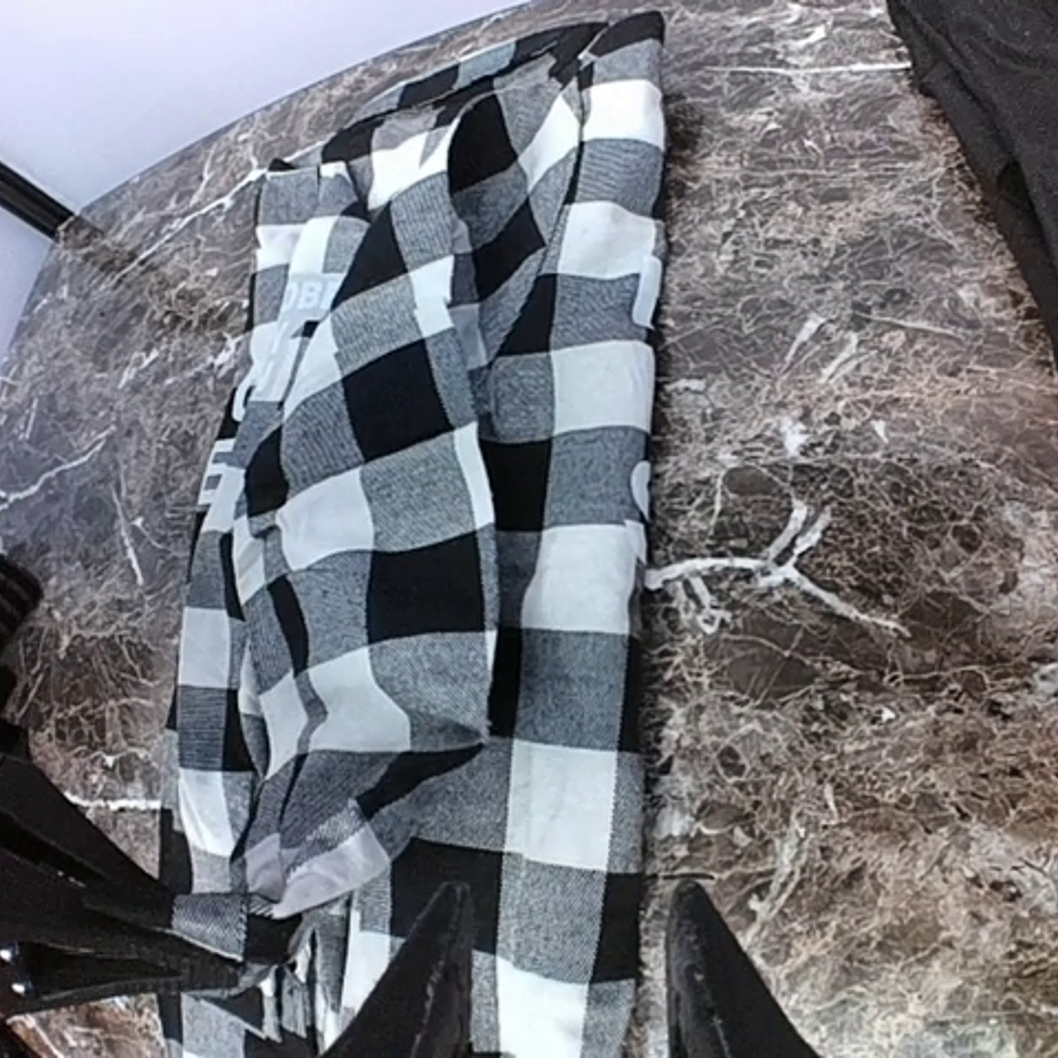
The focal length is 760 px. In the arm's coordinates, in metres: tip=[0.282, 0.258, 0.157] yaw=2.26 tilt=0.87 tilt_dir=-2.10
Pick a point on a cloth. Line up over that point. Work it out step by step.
Cloth: at (406, 699)
Going straight down, the gripper lands at: (746, 840)
Gap right in the picture: about -0.099 m
Gap up in the picture: about 0.047 m
Picture right, in the arm's axes = (cos(yaw), sin(yaw)) = (cos(2.26), sin(2.26)) = (-0.636, 0.772)
Picture up, in the arm's axes = (-sin(yaw), cos(yaw)) = (-0.772, -0.636)
Move = gap right * picture right + gap up * picture up = -0.099 * (-0.636, 0.772) + 0.047 * (-0.772, -0.636) = (0.027, -0.106) m
Goal = tip + move = (0.282, 0.258) + (0.027, -0.106) = (0.309, 0.152) m
Distance to move = sqrt(0.027^2 + (-0.106)^2) = 0.109 m
Lined up to begin with (within 0.02 m)? 0.109 >= 0.02, so no
